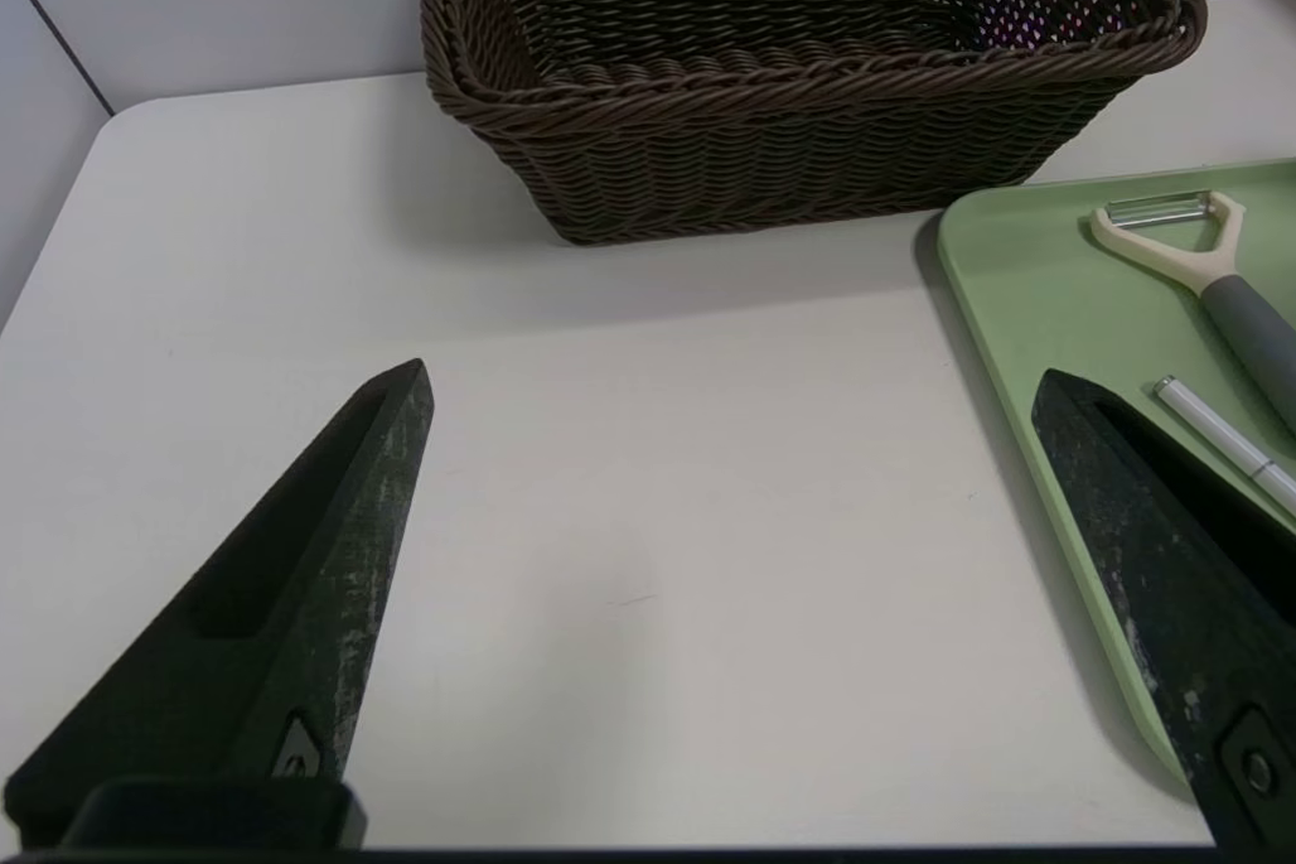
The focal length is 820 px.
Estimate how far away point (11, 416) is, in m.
0.339
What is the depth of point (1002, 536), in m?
0.290
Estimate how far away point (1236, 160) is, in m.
0.405
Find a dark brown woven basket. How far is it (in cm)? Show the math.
Pixel: (821, 95)
Edges: (434, 100), (1112, 100)
Apparent size = 1112 - 434 = 678 px
True size ≈ 26.1 cm
Distance = focal length · true size / apparent size = 820 · 26.1 / 678 = 31.6 cm
